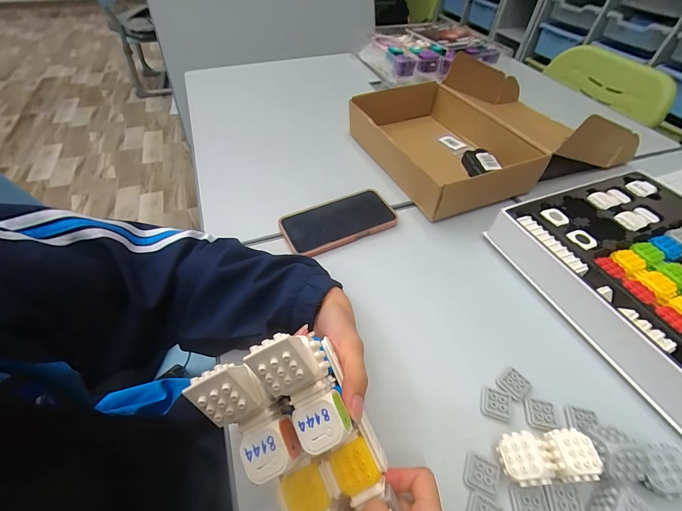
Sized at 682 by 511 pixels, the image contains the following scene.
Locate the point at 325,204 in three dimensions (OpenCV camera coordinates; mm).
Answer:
(-23, -79, 486)

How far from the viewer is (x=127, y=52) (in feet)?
6.043

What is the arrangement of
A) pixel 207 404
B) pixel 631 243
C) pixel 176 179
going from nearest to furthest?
1. pixel 207 404
2. pixel 631 243
3. pixel 176 179

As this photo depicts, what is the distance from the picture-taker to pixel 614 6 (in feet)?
4.652

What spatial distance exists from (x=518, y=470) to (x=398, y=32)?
98.3 cm

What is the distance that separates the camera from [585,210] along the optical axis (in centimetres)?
43.3

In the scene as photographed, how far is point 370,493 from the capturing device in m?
0.222

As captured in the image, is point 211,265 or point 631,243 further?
point 631,243

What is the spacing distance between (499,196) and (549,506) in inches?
15.26

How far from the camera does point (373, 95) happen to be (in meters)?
0.619

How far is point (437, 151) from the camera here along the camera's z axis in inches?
23.40

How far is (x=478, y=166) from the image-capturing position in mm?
528

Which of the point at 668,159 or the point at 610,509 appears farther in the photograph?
the point at 668,159

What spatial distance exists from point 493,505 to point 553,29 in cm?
223.9

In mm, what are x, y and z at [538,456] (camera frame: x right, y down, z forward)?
(161, 163, 253)

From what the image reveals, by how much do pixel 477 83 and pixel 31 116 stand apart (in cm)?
243.0

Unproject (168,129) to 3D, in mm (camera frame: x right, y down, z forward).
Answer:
(-953, -694, 1723)

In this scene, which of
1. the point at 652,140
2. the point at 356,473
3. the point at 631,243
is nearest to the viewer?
the point at 356,473

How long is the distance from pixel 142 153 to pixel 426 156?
1612 millimetres

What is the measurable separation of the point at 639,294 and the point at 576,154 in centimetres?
26.6

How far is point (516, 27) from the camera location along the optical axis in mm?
1973

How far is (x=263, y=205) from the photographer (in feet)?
4.544

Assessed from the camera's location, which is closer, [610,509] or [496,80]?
[610,509]
